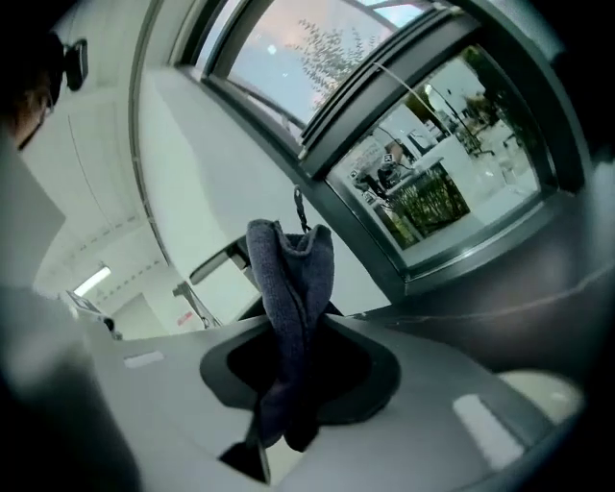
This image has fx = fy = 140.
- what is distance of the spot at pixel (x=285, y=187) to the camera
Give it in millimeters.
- 405 mm
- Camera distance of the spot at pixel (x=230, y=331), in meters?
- 0.070 m
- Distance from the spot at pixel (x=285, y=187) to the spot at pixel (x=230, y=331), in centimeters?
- 39.5 cm
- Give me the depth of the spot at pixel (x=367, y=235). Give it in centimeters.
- 49.7 cm
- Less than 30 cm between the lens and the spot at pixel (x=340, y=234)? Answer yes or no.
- no
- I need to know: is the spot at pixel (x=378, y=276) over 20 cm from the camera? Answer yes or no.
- yes
